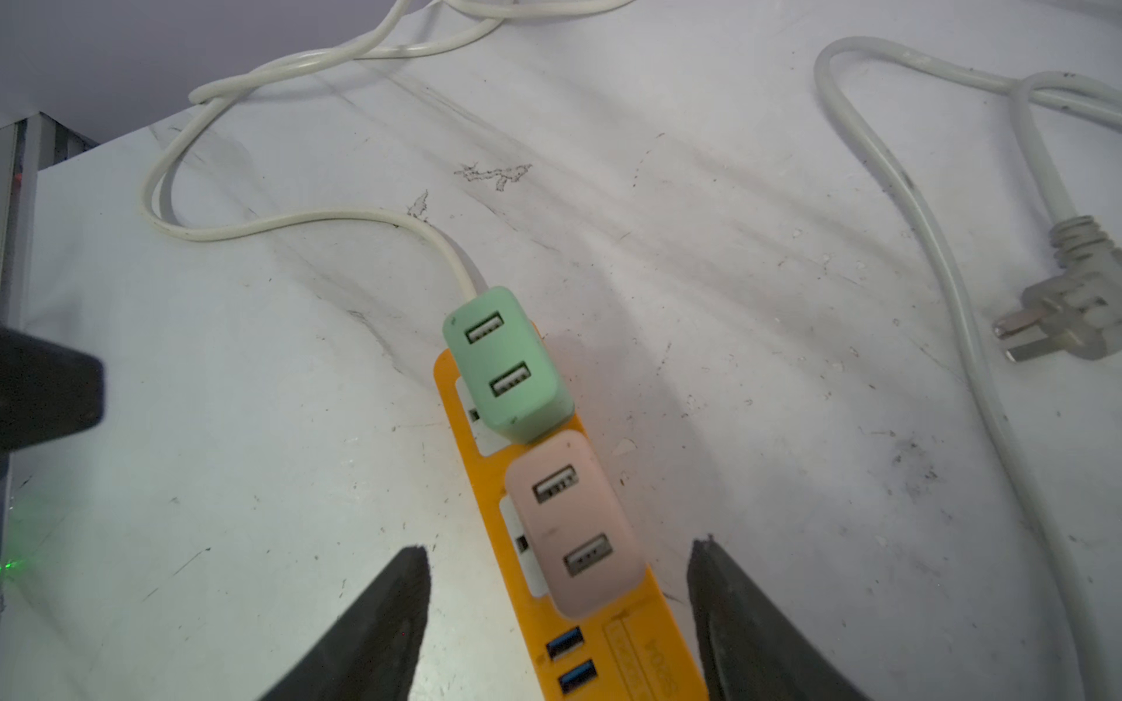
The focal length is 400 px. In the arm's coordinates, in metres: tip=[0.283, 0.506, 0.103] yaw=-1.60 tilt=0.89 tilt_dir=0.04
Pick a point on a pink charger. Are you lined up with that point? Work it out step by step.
Pink charger: at (574, 529)
Spot straight below the gripper: (552, 561)
Error right in the picture ≈ 0.006 m
Error up in the picture ≈ 0.007 m
Picture right, in the arm's axes = (cos(yaw), sin(yaw)) = (cos(-1.60), sin(-1.60)) = (-0.029, -1.000)
Picture up, in the arm's axes = (-sin(yaw), cos(yaw)) = (1.000, -0.029)
Move = error right · picture right + error up · picture up = 0.006 · (-0.029, -1.000) + 0.007 · (1.000, -0.029) = (0.007, -0.006) m
Goal = tip + move = (0.283, 0.506) + (0.007, -0.006) = (0.290, 0.500) m
Length of the move = √(0.007² + (-0.006)²) = 0.009 m
Lined up (within 0.02 m)? 0.009 < 0.02, so yes
